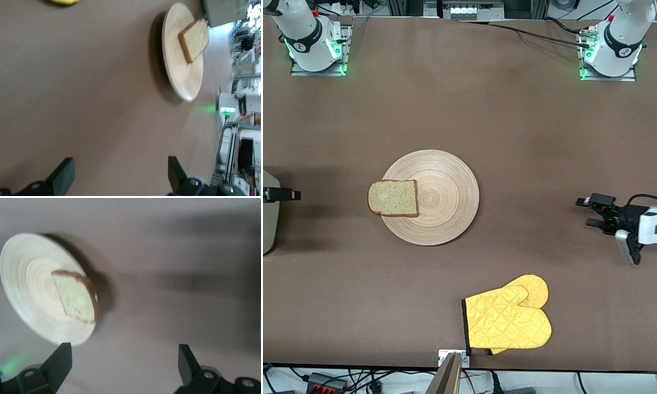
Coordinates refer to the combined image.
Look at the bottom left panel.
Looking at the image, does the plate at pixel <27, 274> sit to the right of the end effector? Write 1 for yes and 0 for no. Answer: 0
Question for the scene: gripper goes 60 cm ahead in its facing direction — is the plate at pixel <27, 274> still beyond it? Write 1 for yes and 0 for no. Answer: 0
